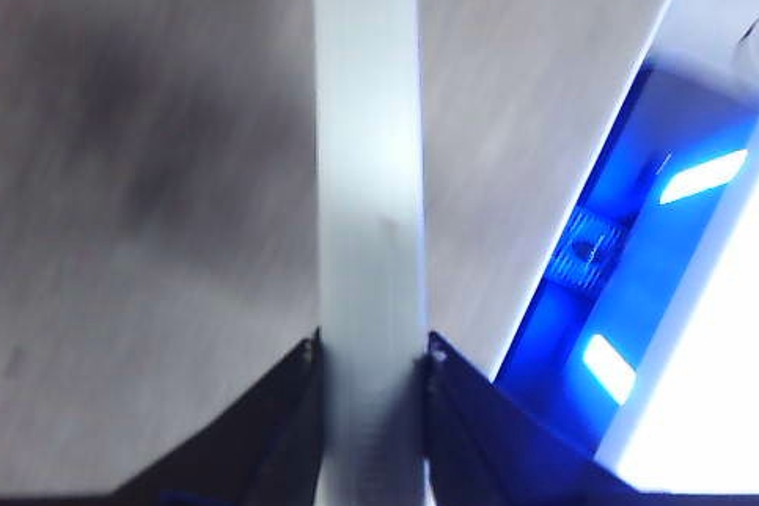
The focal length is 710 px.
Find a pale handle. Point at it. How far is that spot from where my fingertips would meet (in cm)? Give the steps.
Where the fingertips would meet: at (373, 357), depth ≈ 13.3 cm
Pale handle: at (365, 150), depth ≈ 11.4 cm
Ahead = object depth - fingertip depth = 11.4 - 13.3 = -1.9 cm
Right of the fingertips ≈ -0.1 cm
Down from the fingertips ≈ -3.7 cm
Total distance = sqrt(ahead^2 + right^2 + down^2) = sqrt((-1.9)^2 + (-0.1)^2 + (-3.7)^2) = 4.2 cm
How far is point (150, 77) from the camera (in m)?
0.248
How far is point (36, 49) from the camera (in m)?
0.249
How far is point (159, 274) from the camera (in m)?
0.248
